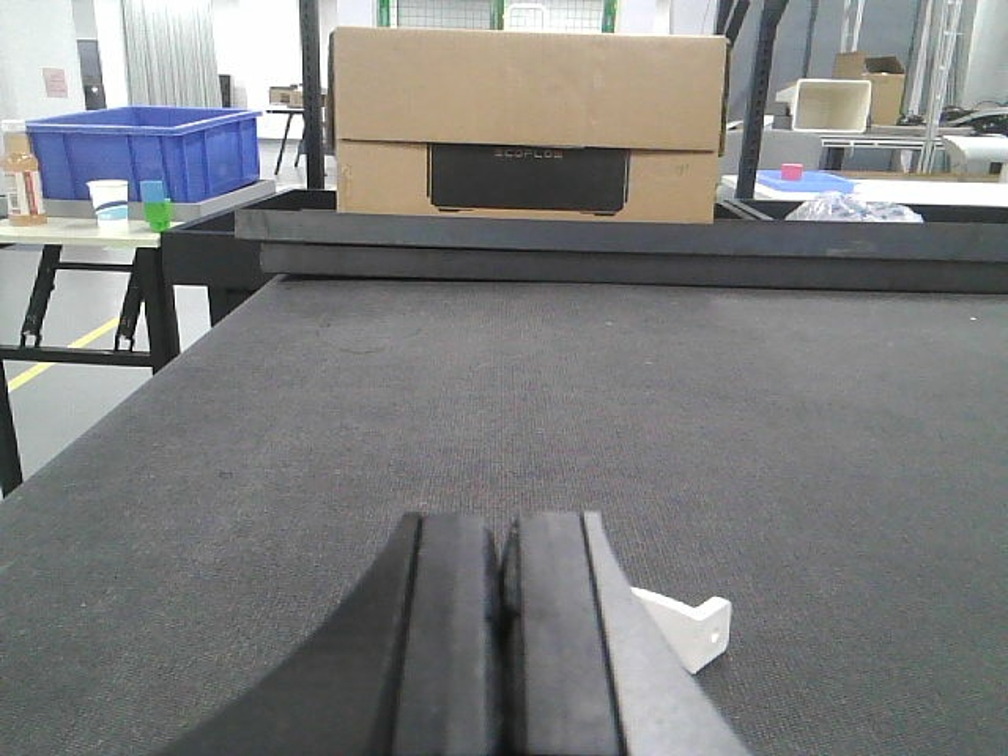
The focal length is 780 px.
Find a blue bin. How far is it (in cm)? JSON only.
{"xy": [145, 150], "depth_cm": 137.7}
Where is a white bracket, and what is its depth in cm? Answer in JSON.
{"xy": [693, 626], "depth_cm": 32.5}
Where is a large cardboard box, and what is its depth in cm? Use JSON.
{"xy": [529, 123], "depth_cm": 92.2}
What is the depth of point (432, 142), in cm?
92.3
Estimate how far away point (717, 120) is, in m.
0.940
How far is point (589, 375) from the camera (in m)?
0.665
